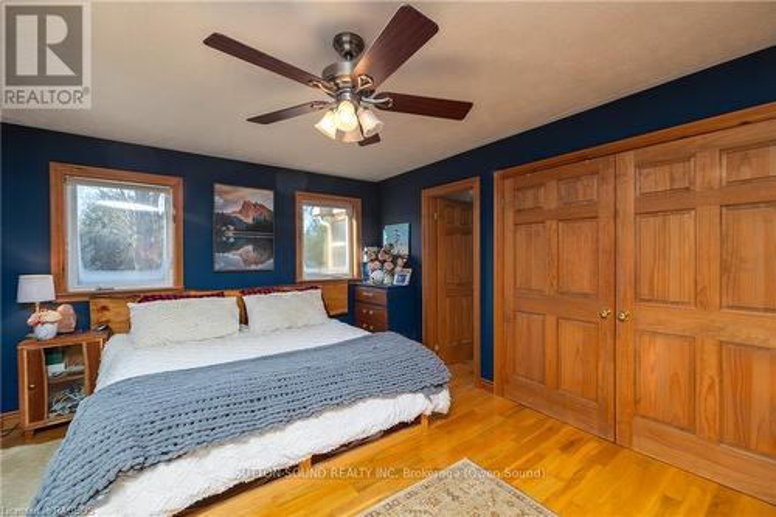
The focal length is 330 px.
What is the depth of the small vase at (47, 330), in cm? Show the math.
Opposite edges: (33, 331), (57, 331)
Real span ≈ 17.9 cm
Apparent span = 57 - 33 = 24 px
Distance = focal length × real span / apparent span = 330 × 17.9 / 24 = 246.1 cm
